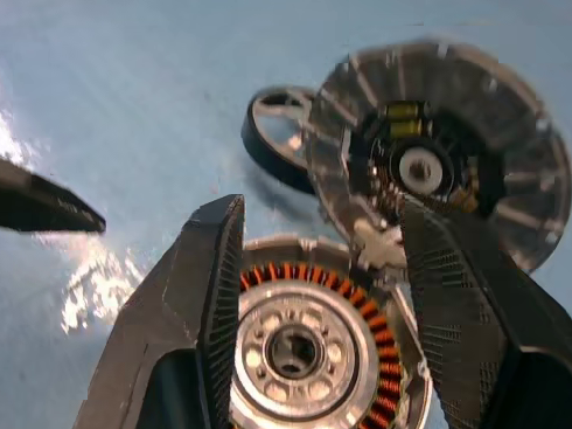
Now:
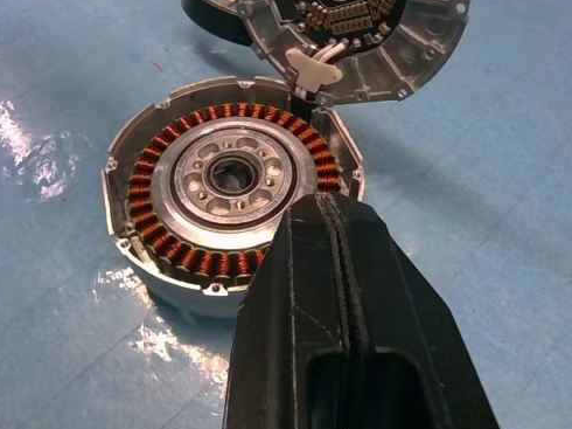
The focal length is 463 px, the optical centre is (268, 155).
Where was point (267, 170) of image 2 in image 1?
[329, 351]
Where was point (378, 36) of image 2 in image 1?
hidden
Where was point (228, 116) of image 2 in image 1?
[288, 278]
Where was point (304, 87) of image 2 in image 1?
[367, 259]
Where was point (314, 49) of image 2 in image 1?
[384, 227]
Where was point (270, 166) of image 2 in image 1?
[332, 347]
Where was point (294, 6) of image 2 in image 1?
[369, 183]
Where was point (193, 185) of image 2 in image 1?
[252, 359]
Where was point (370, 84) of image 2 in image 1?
hidden
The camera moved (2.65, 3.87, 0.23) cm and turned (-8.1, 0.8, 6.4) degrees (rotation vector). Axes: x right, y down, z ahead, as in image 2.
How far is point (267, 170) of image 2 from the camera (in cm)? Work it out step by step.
In image 1: (329, 351)
Lens distortion: small
With the camera's turn undone = (329, 351) rotated by (8.1, -0.8, -6.4) degrees = (337, 270)
Disparity in y = 270 - 170 = 100 px
Pixels from centre = 270 - 155 = 115 px
Depth = (focal length * move down - pixels from centre * move ahead) / disparity = (463 * 3.87 - 115 * 0.23) / 100 = (1791.81 - 26.45) / 100 = 1765.36 / 100 = 17.7 cm
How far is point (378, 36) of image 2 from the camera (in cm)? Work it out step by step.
In image 1: hidden, so can't triangulate
Depth by eye ≈ 16.3 cm
